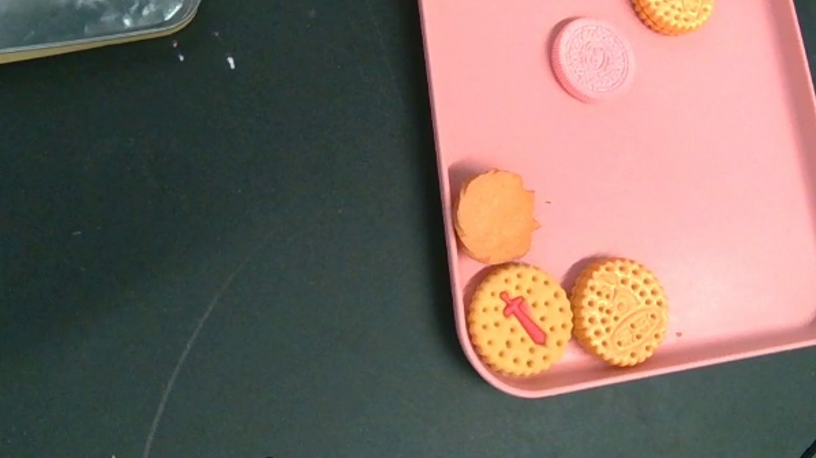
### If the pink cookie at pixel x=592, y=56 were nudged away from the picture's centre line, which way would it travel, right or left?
right

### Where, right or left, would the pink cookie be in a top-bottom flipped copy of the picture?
right

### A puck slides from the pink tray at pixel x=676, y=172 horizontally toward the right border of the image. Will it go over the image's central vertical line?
no

